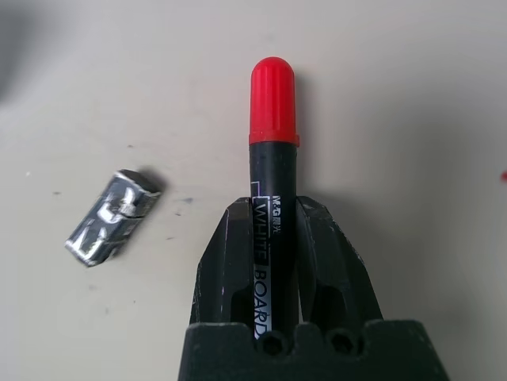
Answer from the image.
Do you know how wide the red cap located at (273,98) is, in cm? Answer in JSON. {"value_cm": 1.7}
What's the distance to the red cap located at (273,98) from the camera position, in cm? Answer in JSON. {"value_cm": 11.6}
